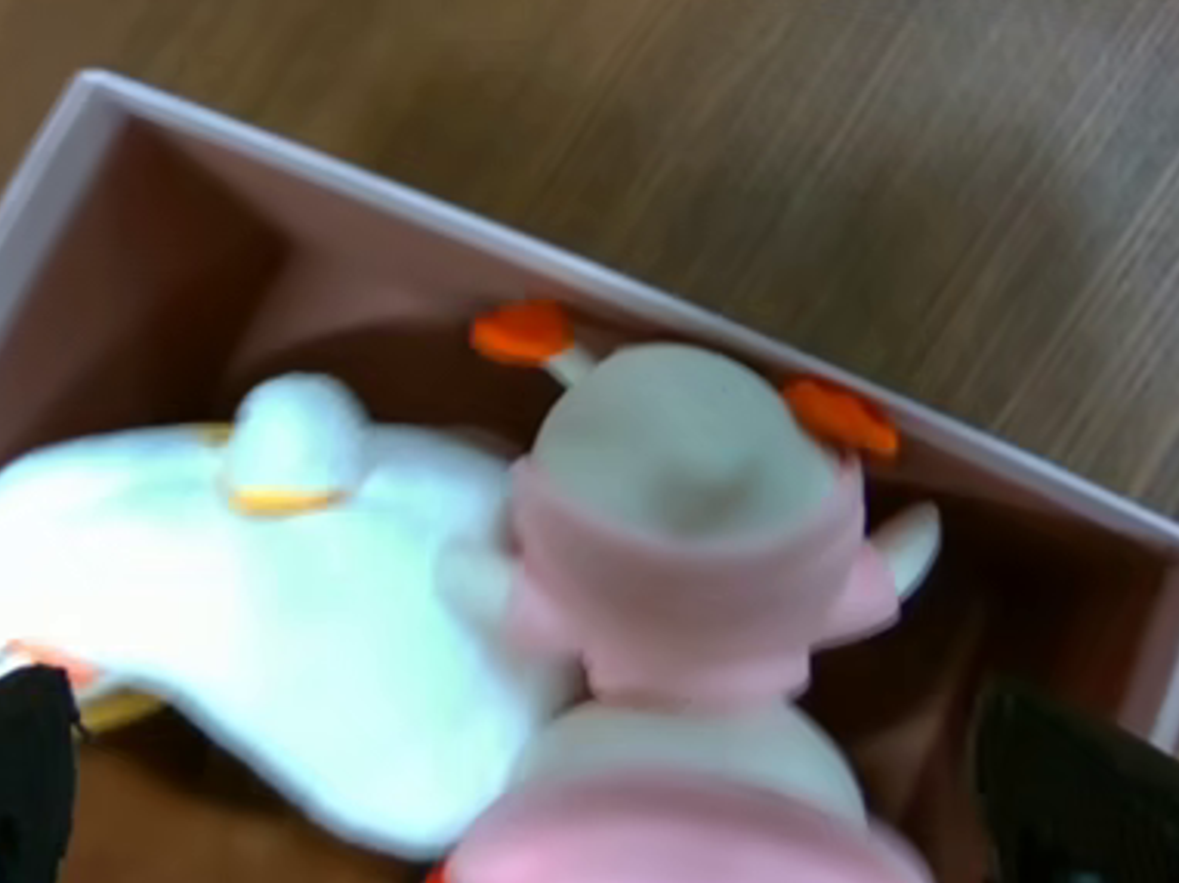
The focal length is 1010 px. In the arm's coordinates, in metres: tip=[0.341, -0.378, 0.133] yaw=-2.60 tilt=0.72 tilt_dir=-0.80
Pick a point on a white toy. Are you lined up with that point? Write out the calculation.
White toy: at (192, 563)
Going straight down, the gripper lands at: (588, 682)
Offset right in the image ~ -0.067 m
Offset up in the image ~ 0.016 m
Image right, in the arm's axes = (cos(yaw), sin(yaw)) = (cos(-2.60), sin(-2.60)) = (-0.857, -0.516)
Image up, in the arm's axes = (-sin(yaw), cos(yaw)) = (0.516, -0.857)
Move = offset right * image right + offset up * image up = -0.067 * (-0.857, -0.516) + 0.016 * (0.516, -0.857) = (0.066, 0.021) m
Goal = tip + move = (0.341, -0.378) + (0.066, 0.021) = (0.407, -0.357) m
Length of the move = sqrt(0.066**2 + 0.021**2) = 0.069 m
Lined up (within 0.02 m)? 0.069 >= 0.02, so no
